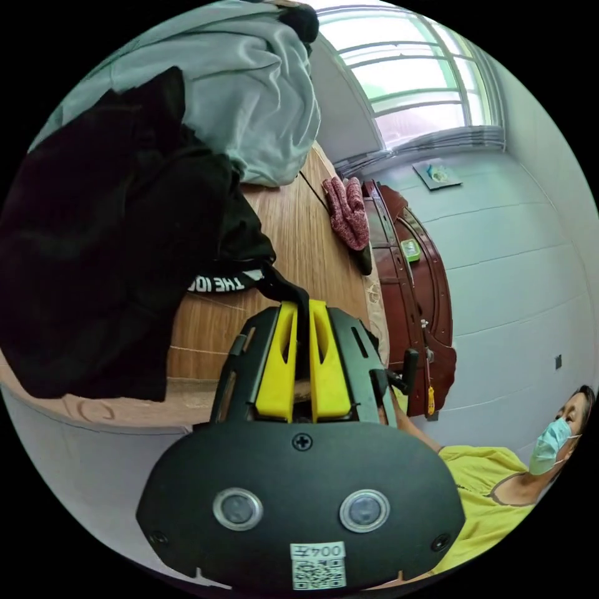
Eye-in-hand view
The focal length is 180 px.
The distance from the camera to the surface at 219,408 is 6.1 centimeters.
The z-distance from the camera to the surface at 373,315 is 115.0 centimeters.
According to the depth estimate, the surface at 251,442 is 4.5 centimeters from the camera.
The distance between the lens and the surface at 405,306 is 121.4 centimeters.
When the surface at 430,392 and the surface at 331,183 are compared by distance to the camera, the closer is the surface at 331,183.
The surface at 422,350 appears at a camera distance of 107.6 centimeters.
